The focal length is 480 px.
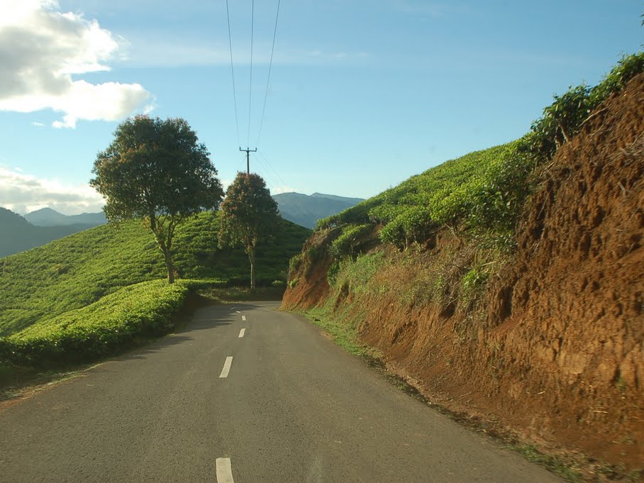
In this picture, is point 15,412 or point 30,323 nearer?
point 15,412

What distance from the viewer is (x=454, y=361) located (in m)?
8.56

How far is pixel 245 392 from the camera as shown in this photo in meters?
7.94

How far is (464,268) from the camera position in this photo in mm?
10136

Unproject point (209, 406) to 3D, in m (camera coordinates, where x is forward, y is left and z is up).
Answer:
(7.12, 1.66, -2.43)

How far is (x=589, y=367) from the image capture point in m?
5.78

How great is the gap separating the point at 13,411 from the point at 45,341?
438cm

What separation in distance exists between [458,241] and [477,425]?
618 cm

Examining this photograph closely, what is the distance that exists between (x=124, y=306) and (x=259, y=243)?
32.6 meters

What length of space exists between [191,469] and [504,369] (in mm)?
4707

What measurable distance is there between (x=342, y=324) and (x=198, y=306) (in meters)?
18.7

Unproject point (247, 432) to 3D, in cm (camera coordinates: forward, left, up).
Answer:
(592, 91, -234)

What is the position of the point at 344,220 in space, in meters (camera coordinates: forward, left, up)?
(29.31, -1.34, 1.28)

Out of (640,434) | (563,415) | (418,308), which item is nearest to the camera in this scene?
(640,434)

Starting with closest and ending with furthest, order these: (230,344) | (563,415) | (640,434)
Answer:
1. (640,434)
2. (563,415)
3. (230,344)

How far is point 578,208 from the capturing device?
733 centimetres

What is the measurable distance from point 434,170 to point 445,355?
2353cm

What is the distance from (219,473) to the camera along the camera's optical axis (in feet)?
15.4

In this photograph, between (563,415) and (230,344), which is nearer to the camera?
(563,415)

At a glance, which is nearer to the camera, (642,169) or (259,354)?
(642,169)

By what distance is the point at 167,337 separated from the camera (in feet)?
55.5

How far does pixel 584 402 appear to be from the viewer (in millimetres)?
5599

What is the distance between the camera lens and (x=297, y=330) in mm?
16966
